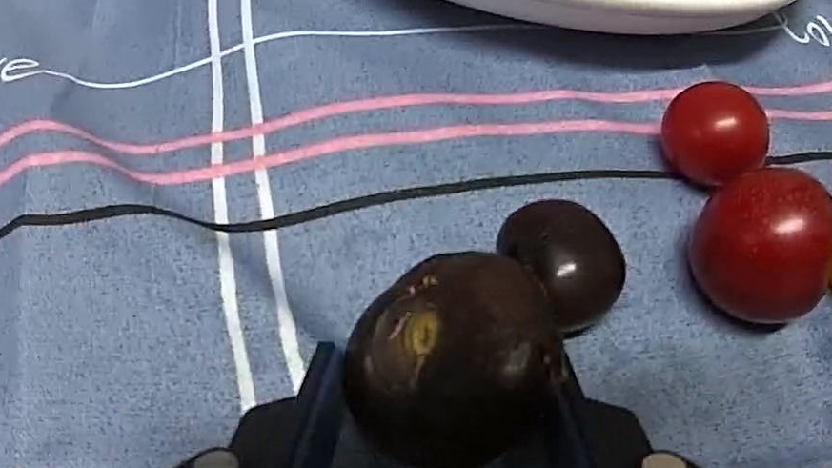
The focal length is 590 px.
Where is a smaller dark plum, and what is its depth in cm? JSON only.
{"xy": [563, 263], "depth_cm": 12.6}
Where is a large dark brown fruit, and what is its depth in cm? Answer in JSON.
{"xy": [453, 358], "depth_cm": 9.9}
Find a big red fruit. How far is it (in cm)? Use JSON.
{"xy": [764, 243], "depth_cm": 11.8}
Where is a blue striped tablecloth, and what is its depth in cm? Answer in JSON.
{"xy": [55, 193], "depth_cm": 14.7}
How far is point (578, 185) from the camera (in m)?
0.162
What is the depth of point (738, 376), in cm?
12.9
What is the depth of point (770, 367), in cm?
13.0
